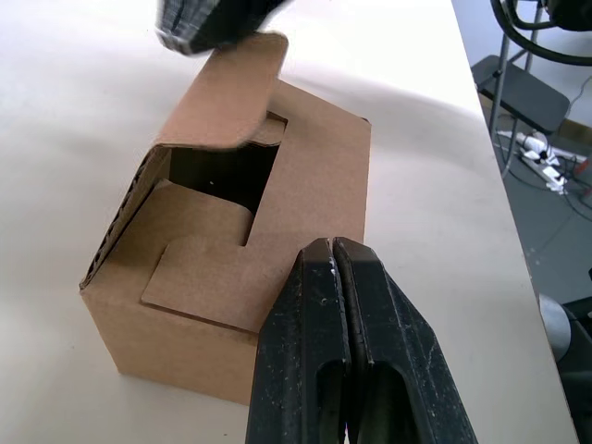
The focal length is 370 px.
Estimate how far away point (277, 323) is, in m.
0.066
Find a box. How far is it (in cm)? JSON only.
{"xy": [161, 307], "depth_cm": 8.6}
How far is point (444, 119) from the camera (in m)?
0.311
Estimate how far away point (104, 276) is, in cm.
8.8
